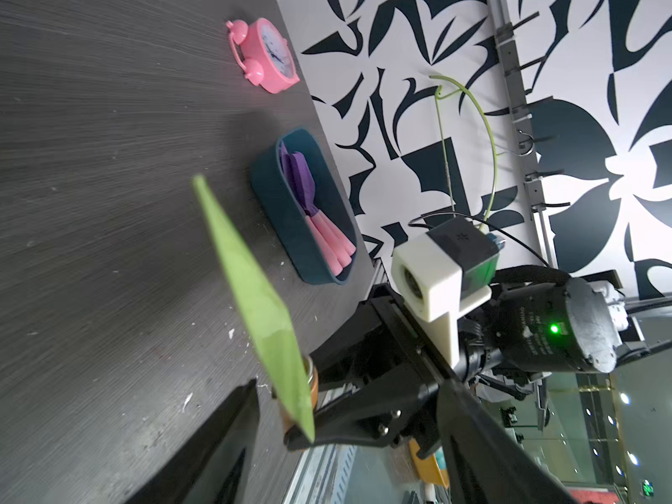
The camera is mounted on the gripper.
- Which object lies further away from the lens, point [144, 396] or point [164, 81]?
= point [164, 81]
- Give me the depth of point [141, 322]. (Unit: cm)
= 24.5
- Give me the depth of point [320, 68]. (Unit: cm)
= 74.4
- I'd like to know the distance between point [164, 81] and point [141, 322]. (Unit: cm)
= 24.9
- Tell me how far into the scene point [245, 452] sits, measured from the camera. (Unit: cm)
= 9.0
